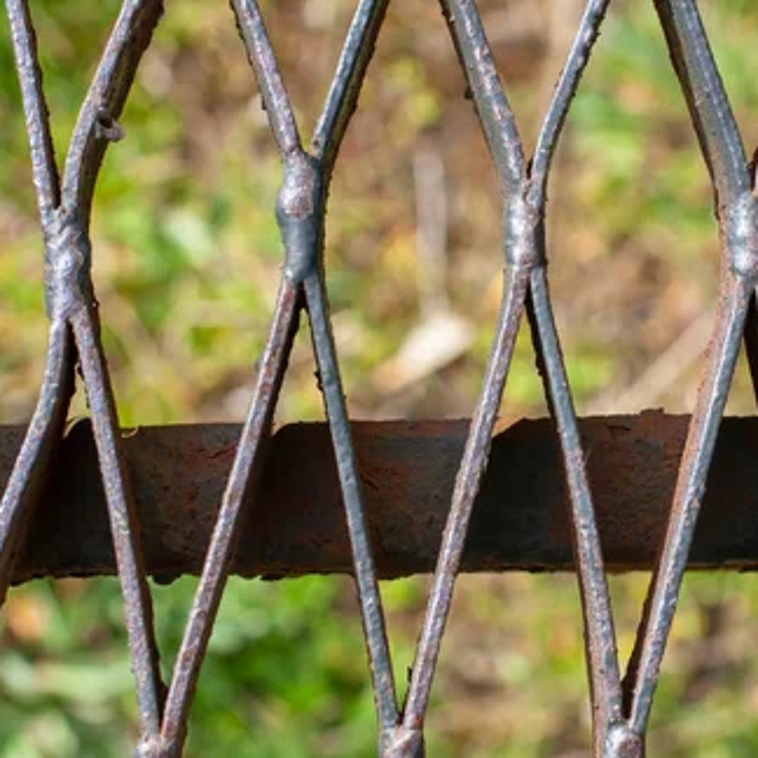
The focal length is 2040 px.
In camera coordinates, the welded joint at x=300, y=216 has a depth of 34.2 centimetres.
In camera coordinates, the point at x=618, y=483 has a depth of 36.3 centimetres.
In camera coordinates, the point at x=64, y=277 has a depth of 34.2 centimetres.
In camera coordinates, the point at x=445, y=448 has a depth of 36.3 centimetres.
